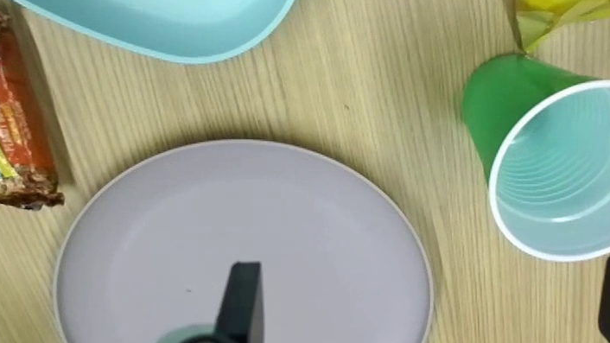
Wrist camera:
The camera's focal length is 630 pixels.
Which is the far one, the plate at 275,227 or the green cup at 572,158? the plate
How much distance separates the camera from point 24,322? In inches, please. 18.0 in
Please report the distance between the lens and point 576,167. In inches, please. 14.3 in
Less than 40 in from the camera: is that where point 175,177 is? yes
